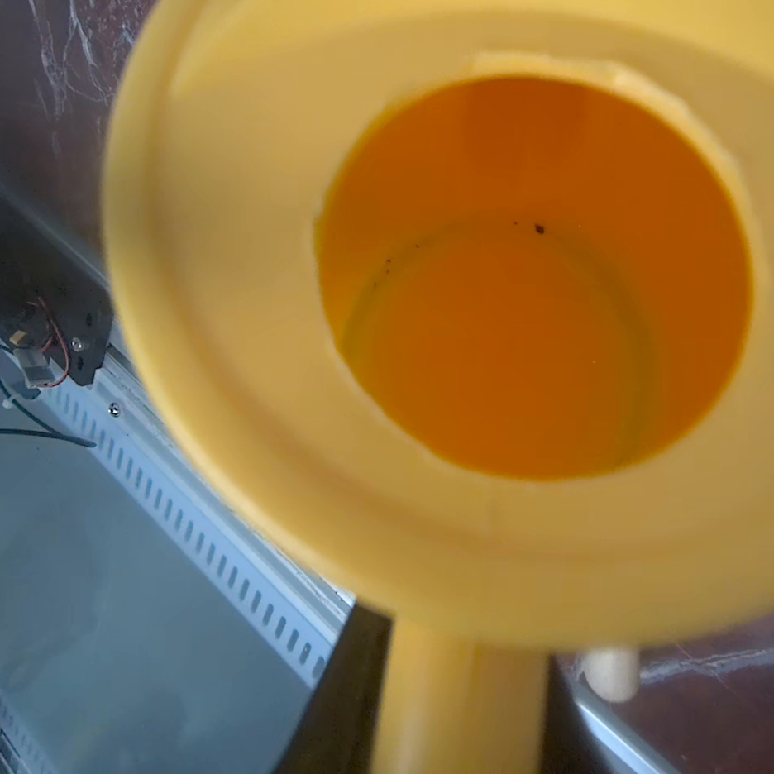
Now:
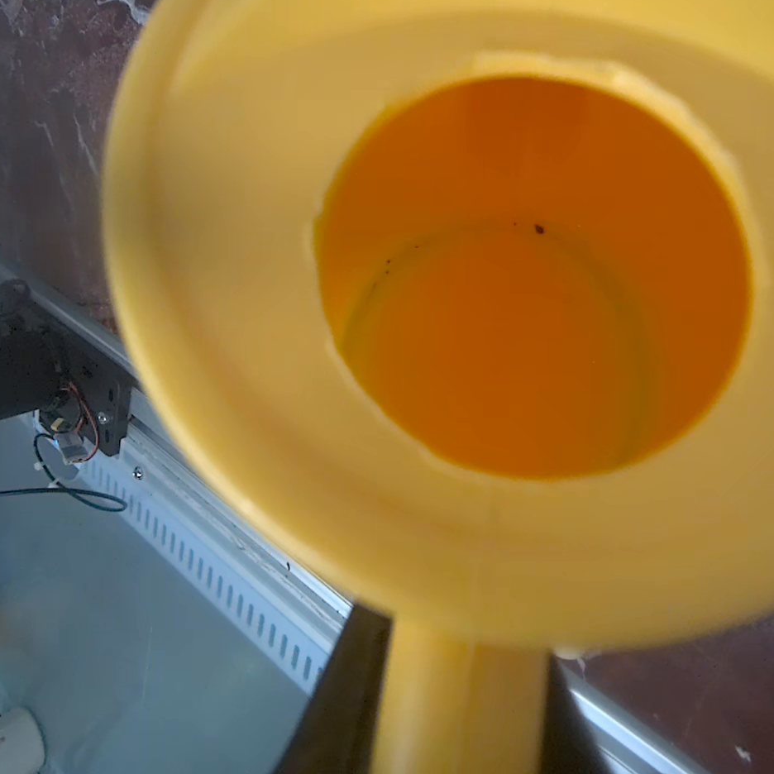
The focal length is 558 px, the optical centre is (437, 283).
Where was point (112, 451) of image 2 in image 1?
[85, 380]
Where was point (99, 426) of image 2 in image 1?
[71, 352]
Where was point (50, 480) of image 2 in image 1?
[6, 397]
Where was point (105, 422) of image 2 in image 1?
[79, 349]
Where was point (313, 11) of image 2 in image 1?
moved
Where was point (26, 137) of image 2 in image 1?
out of view
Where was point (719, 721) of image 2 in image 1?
[749, 770]
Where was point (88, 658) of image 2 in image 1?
[35, 582]
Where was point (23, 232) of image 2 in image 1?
out of view
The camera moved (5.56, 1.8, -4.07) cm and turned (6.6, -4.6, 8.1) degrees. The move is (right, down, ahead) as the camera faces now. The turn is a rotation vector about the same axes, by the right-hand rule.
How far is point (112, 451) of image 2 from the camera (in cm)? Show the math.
In image 1: (85, 380)
Lens distortion: small, but non-square pixels can throw off triangulation
Depth ≈ 45.0 cm
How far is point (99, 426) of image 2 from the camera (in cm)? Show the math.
In image 1: (71, 352)
Lens distortion: small, but non-square pixels can throw off triangulation
Depth ≈ 45.6 cm
